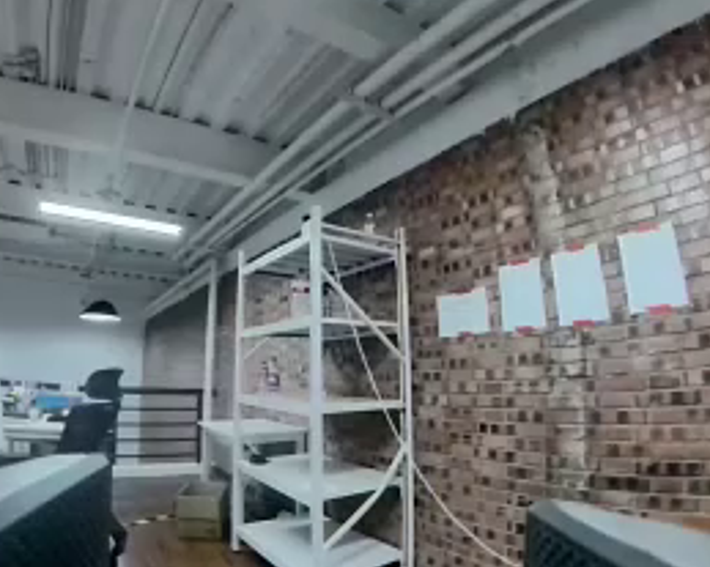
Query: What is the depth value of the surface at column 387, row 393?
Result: 237.6 cm
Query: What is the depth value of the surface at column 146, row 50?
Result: 159.1 cm
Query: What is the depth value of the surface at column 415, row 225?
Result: 236.9 cm
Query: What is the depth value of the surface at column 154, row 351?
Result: 531.8 cm
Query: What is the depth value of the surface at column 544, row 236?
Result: 172.1 cm
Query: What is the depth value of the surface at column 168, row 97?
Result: 253.9 cm
